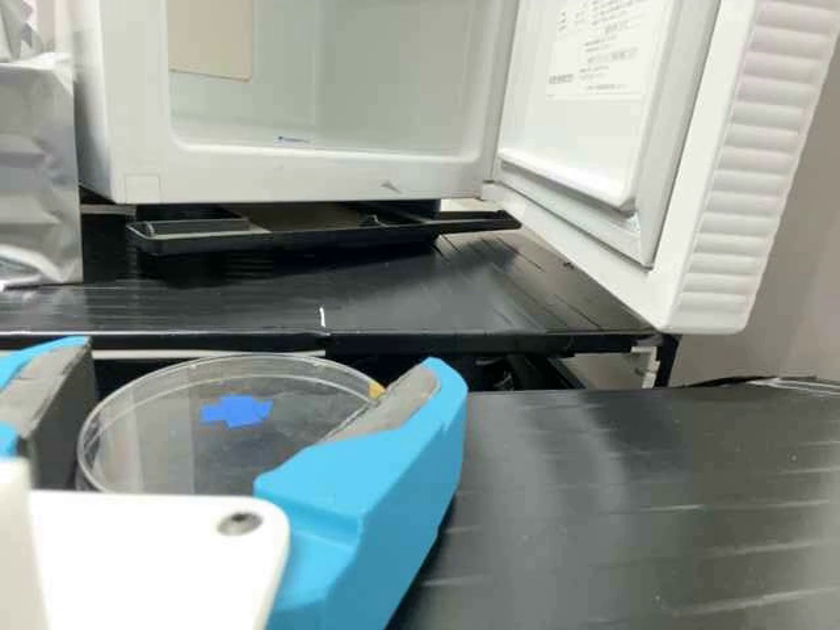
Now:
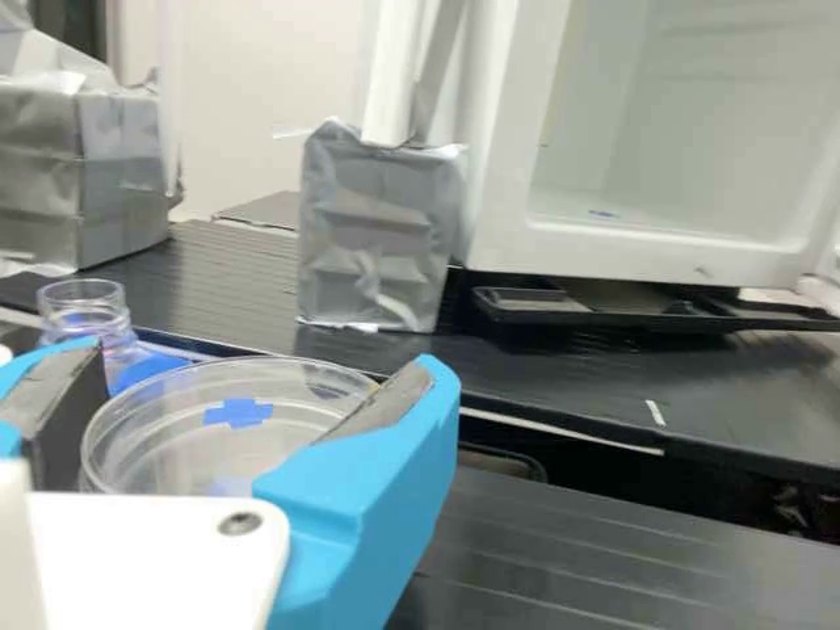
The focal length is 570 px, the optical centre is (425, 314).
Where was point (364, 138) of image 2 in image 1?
out of view
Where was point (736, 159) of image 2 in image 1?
[417, 80]
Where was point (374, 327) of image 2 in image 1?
[2, 285]
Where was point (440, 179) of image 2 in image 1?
[39, 95]
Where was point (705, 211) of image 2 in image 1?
[401, 134]
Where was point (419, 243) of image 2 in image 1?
[34, 176]
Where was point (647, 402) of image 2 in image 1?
[320, 309]
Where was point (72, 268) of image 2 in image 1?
out of view
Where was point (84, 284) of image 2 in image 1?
out of view
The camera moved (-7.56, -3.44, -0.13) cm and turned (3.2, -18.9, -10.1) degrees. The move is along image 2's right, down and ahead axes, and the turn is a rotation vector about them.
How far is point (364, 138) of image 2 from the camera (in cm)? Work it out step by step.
Match in image 1: out of view, so can't triangulate
Estimated depth: about 32.3 cm
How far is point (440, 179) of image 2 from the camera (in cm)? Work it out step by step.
Match in image 1: (39, 95)
Lens distortion: small
Without the rotation = (39, 95) rotated by (-3.2, 18.9, 10.1) degrees = (307, 118)
Parallax in x = 307 - 440 = -133 px
Pixels from centre = 307 - 425 = -118 px
Depth = (focal length * move right - pixels from centre * move ahead) / parallax = (570 * (-7.56) - (-118) * (-0.13)) / (-133) = (-4309.2 - 15.34) / (-133) = -4324.54 / (-133) = 32.5 cm
